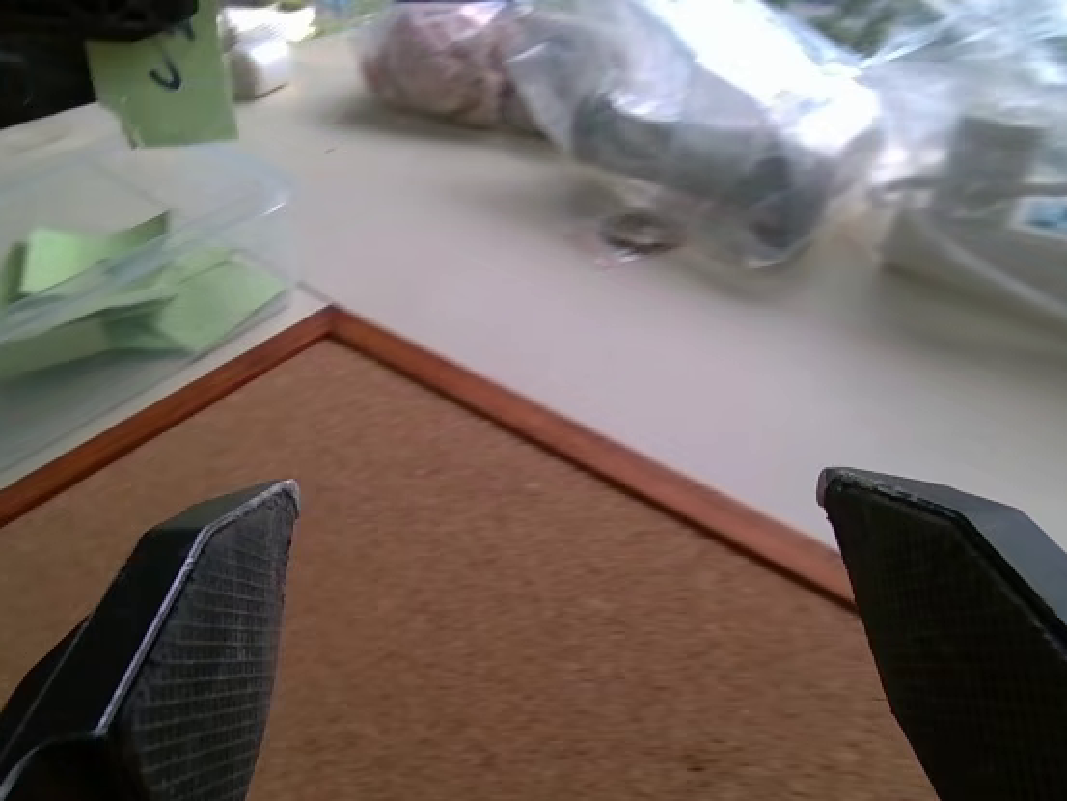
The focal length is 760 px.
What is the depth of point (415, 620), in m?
0.241
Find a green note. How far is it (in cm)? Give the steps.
Location: (164, 85)
Opposite edges: (94, 88), (224, 68)
Apparent size = √((224 - 94)² + (88 - 68)²) = 132 px
Physical size ≈ 4.2 cm
Distance = focal length · physical size / apparent size = 760 · 4.2 / 132 = 24.2 cm
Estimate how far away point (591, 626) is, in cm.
23.6
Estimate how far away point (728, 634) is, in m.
0.231
